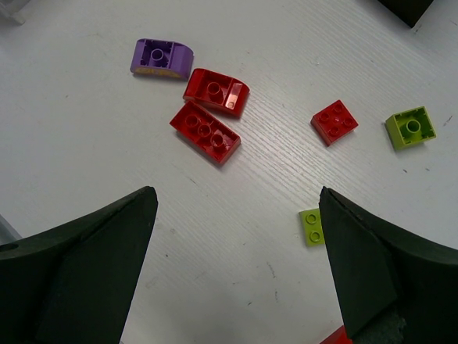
L/R offset to the purple lego at <157, 58> from the tips in inches? Just the number. Use signs: + is right.
Answer:
-3.7
Is the lime green lego at <409, 128> positioned to the left or right of the gripper in this frame?
Answer:
right
Along the tool's pointing axis, how far past the tip is the lime green lego at <409, 128> in inches? Just the number.
Answer:
5.2
